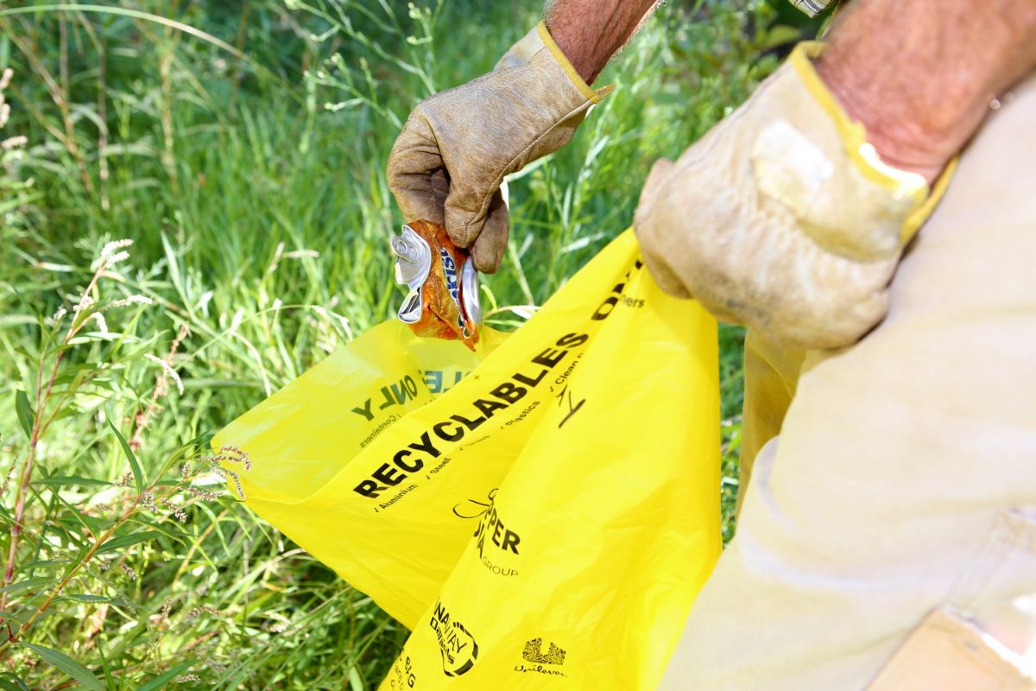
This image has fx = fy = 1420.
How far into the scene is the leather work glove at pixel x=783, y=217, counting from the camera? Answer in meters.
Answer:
0.839 meters
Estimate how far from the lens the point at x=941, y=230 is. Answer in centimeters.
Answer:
83.9 centimeters
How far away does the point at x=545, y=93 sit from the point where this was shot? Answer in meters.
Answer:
1.136 meters
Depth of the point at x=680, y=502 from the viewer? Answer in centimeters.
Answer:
103.4 centimeters
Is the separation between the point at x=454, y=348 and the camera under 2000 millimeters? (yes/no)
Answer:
yes
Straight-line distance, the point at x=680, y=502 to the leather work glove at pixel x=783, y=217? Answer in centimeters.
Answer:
27.5 centimeters
